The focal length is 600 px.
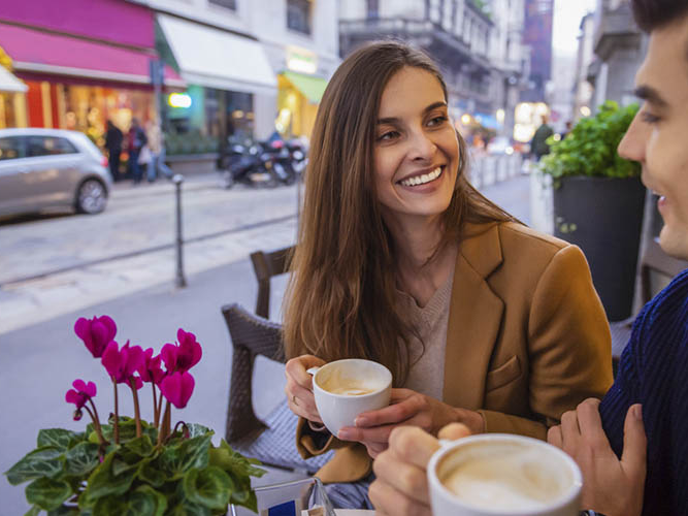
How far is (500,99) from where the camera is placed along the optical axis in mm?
69849

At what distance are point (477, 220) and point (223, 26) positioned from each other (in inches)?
795

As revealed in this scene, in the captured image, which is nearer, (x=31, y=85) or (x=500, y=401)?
(x=500, y=401)

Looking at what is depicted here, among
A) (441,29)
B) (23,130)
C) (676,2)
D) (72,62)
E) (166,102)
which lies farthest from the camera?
(441,29)

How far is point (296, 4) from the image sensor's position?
24.7 meters

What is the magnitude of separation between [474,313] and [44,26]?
50.3ft

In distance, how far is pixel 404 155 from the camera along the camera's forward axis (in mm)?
1641

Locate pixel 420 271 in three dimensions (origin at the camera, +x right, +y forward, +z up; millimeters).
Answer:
(227, 1789, -41)

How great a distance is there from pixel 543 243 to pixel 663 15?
0.88 meters

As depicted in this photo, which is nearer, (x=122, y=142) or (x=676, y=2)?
(x=676, y=2)

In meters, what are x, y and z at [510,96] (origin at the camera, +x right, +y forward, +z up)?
(20.55, 74.23, 19.95)

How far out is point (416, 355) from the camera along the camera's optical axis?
1.67 meters

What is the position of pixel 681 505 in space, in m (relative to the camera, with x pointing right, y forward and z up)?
(0.61, 1.07, -0.44)

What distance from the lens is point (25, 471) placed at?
82 centimetres

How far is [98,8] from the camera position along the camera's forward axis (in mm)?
15414

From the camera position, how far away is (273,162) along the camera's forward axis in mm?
14825

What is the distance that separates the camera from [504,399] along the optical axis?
61.7 inches

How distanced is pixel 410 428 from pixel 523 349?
0.98 m

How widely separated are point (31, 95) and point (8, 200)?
672cm

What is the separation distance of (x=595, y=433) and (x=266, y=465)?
3.93ft

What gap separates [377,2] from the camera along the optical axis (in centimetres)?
3396

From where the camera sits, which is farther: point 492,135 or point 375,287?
point 492,135

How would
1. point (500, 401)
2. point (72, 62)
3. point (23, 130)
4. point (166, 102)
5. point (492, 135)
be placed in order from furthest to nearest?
point (492, 135)
point (166, 102)
point (72, 62)
point (23, 130)
point (500, 401)
